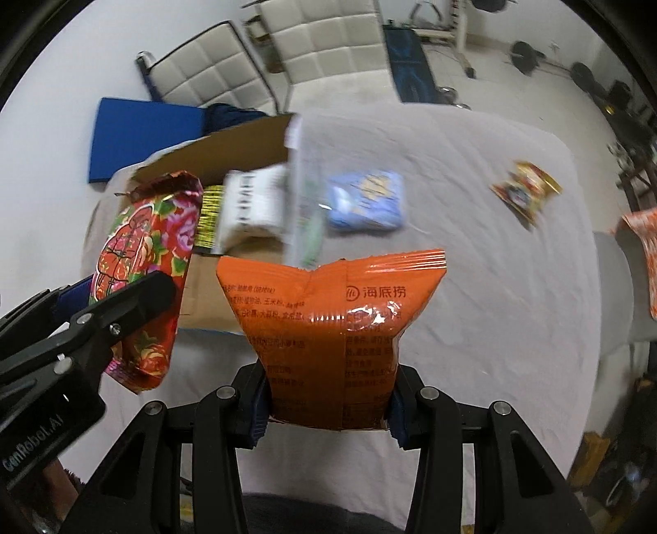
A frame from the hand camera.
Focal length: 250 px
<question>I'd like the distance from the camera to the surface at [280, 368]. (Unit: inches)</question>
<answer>Depth: 3.3 inches.</answer>
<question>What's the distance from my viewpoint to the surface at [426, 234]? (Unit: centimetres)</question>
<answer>Close to 32.3 centimetres.</answer>
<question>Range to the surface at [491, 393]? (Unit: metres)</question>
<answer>I'd estimate 0.269 metres.</answer>
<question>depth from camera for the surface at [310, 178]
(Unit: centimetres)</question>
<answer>Roughly 30.0 centimetres.</answer>
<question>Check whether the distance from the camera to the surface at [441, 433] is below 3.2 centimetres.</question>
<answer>Nope.</answer>
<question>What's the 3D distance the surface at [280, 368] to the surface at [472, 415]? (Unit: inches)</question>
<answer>Close to 2.8 inches.</answer>
